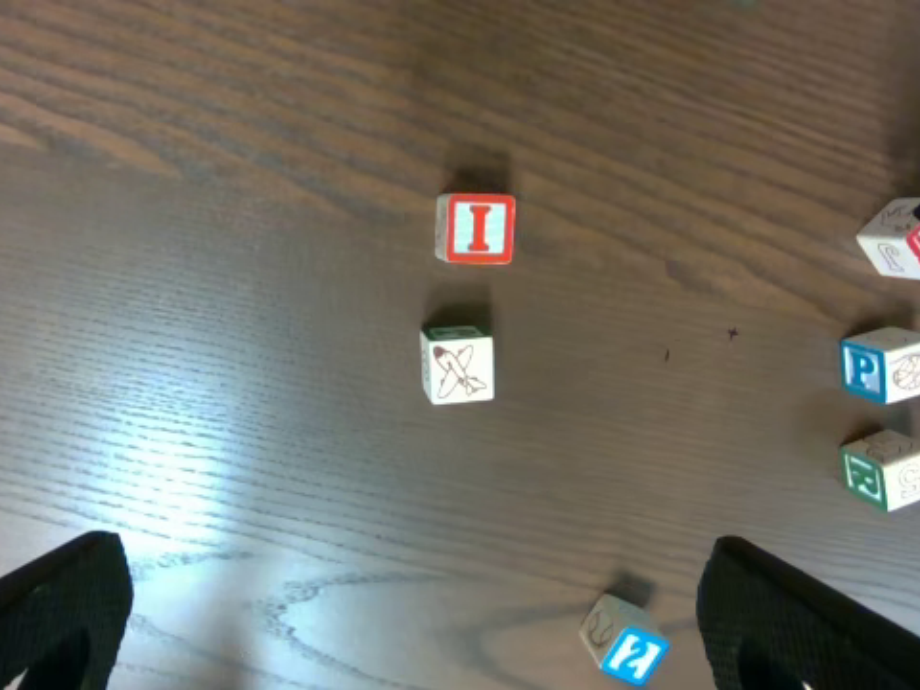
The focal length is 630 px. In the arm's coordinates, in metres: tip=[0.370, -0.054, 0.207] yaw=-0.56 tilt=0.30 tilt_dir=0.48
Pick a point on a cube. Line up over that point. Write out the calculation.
Cube: at (888, 460)
Where the gripper would land: (340, 326)
Error right in the image ≈ 0.290 m
Error up in the image ≈ -0.073 m
Image right, in the arm's axes = (cos(yaw), sin(yaw)) = (cos(-0.56), sin(-0.56)) = (0.847, -0.531)
Image up, in the arm's axes = (-sin(yaw), cos(yaw)) = (0.531, 0.847)
Move = error right × image right + error up × image up = 0.290 × (0.847, -0.531) + (-0.073) × (0.531, 0.847) = (0.207, -0.216) m
New position = tip + move = (0.370, -0.054) + (0.207, -0.216) = (0.577, -0.270) m
Length of the move = √(0.207² + (-0.216)²) = 0.299 m
Lined up before the move (within 0.02 m)? 0.299 ≥ 0.02, so no
